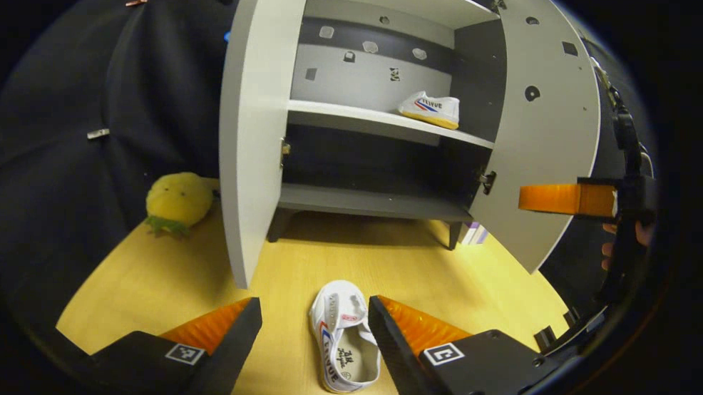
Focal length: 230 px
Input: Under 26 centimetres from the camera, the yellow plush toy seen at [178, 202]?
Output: No.
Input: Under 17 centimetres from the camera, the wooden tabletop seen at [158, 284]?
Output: No.
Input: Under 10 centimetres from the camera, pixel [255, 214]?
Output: No.
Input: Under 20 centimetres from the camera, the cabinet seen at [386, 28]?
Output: No.
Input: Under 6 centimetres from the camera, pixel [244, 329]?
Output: No.
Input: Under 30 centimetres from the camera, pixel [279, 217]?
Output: No.
